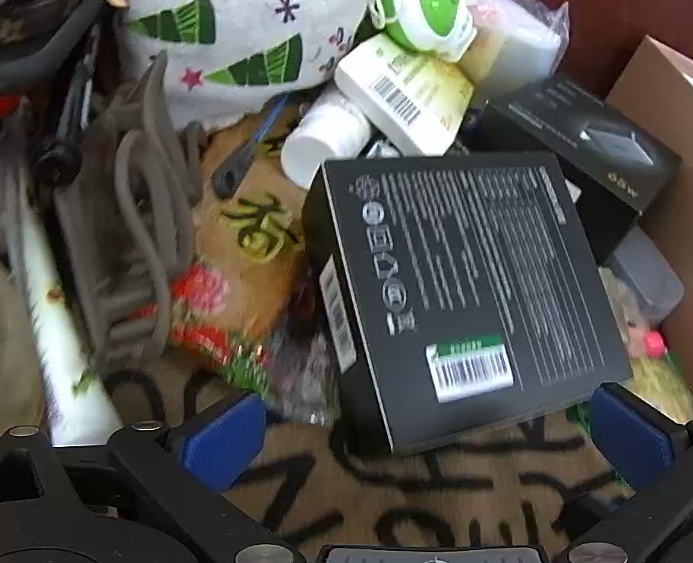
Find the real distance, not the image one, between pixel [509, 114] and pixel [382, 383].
18.1 cm
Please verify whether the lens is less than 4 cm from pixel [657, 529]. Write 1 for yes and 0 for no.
0
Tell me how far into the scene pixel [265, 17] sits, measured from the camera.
20.9 cm
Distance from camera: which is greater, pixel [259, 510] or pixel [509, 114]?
pixel [509, 114]
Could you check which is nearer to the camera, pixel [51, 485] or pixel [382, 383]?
pixel [51, 485]
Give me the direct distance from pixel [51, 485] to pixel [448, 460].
16.0 cm
